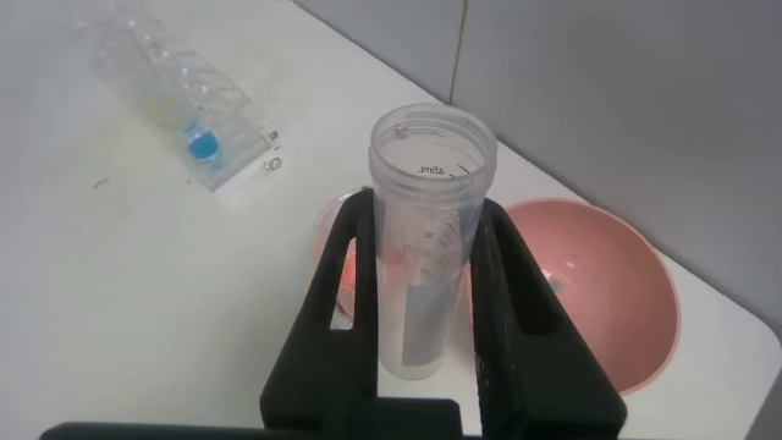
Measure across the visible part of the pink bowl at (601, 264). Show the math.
Real size ~ 13.7 cm
Edge pixels: (560, 199), (664, 366)
Size in pixels = sqrt((664 - 560)**2 + (366 - 199)**2) = 197 px
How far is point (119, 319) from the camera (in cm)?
35.5
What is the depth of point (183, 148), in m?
0.443
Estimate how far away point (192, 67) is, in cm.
48.2
